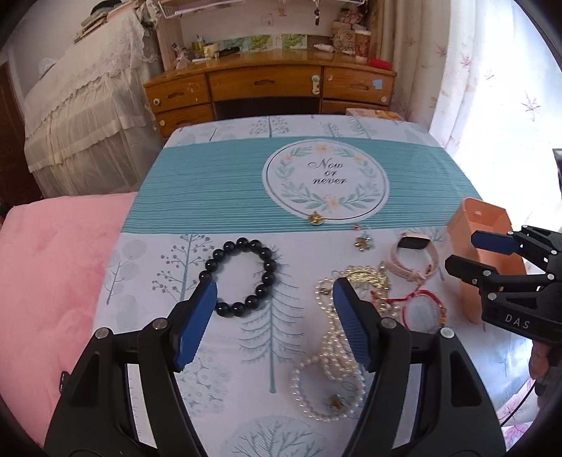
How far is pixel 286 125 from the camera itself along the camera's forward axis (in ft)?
1.443

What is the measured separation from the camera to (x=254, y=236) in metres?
0.264

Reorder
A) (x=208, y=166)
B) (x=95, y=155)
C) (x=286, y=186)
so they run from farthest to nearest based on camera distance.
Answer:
(x=95, y=155)
(x=208, y=166)
(x=286, y=186)

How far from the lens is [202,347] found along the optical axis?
0.181 metres

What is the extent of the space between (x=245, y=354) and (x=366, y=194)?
0.264 metres

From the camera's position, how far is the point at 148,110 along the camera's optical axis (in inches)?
35.60

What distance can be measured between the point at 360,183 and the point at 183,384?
1.156ft

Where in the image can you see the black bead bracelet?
[241,278]

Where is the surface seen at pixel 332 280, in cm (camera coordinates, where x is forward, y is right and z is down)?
(21.8, 6.1, 6.3)

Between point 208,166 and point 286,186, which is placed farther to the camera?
point 208,166

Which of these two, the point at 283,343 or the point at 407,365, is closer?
the point at 407,365

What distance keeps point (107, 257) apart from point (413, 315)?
0.586 m

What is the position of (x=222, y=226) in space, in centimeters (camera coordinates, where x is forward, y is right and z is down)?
(27.5, -6.9, 0.7)

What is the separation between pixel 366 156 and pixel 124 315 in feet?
1.488

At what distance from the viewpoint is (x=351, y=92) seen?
0.794 metres

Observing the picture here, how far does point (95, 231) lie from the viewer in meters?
0.446

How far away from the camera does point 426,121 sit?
2.061 feet

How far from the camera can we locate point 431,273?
211 millimetres
